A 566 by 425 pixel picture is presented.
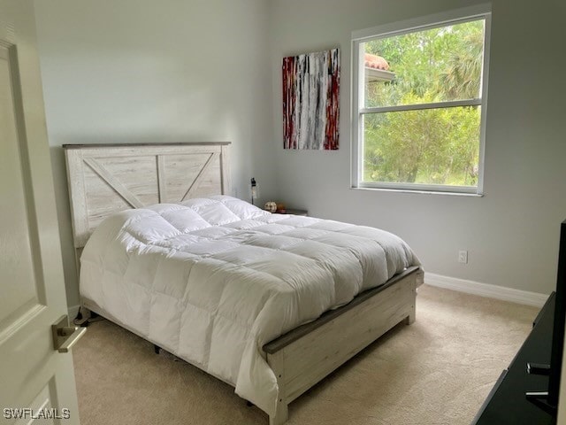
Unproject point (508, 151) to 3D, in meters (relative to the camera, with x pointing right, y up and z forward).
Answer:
(1.87, 0.50, 3.50)

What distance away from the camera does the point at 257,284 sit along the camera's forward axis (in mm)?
2184

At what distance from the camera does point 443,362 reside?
265 centimetres

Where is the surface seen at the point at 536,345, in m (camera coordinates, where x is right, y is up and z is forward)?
(0.97, -0.51, 1.61)

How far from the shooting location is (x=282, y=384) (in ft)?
6.82

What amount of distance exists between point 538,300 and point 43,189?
3.72 m

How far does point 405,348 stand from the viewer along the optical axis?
2.82 metres

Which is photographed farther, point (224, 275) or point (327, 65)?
point (327, 65)

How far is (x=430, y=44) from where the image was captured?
387 cm

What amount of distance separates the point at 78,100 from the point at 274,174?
7.86ft

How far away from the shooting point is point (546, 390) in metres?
1.33

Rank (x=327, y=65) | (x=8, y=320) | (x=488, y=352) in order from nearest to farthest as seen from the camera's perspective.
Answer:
(x=8, y=320), (x=488, y=352), (x=327, y=65)

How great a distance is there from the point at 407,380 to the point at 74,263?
8.67ft

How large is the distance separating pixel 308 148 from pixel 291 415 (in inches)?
124

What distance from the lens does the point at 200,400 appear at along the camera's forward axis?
2.30 m

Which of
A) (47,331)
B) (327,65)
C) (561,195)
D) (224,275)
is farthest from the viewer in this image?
(327,65)

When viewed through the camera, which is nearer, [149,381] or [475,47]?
[149,381]

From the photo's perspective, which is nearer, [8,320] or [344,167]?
[8,320]

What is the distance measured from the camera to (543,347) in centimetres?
159

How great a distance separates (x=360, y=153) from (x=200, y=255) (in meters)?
2.42

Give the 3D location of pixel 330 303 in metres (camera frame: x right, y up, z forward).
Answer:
(0.26, -0.51, 2.37)

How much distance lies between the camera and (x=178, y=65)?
13.2ft

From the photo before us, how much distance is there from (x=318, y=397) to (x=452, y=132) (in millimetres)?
2677
